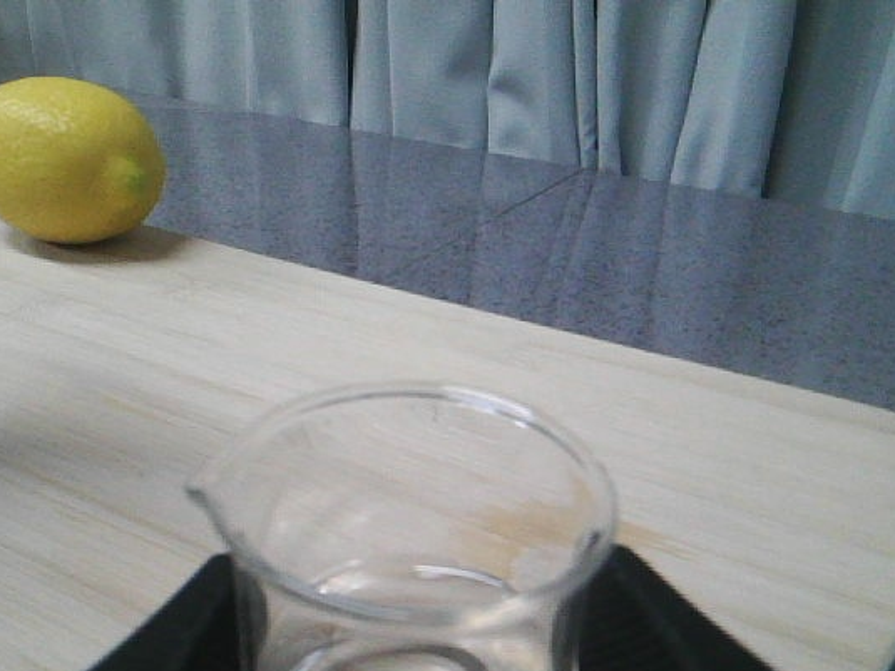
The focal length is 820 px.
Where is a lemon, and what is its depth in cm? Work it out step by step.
Pixel: (62, 158)
Edges: (63, 77), (63, 241)
Size in the image = 241 - 77 = 164 px
Physical size ~ 6.2 cm
Distance from the camera = focal length * physical size / size in the image = 820 * 6.2 / 164 = 31.0 cm
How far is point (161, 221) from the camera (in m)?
0.429
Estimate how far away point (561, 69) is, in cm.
56.3
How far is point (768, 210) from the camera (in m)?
0.508
